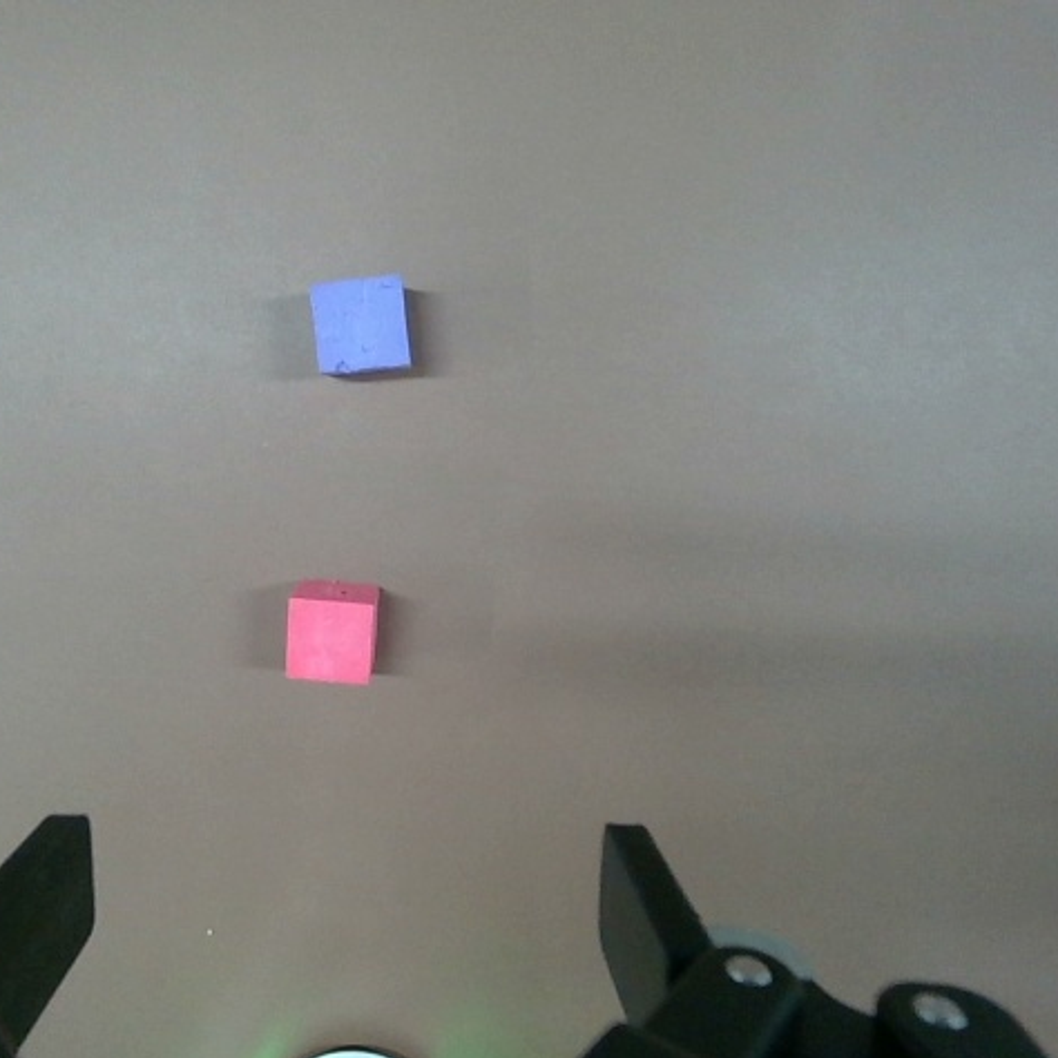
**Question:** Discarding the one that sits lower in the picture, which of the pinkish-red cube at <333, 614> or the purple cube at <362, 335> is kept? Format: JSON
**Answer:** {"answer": "the purple cube"}

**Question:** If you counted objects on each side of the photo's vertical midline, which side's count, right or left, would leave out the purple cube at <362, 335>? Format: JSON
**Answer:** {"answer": "right"}

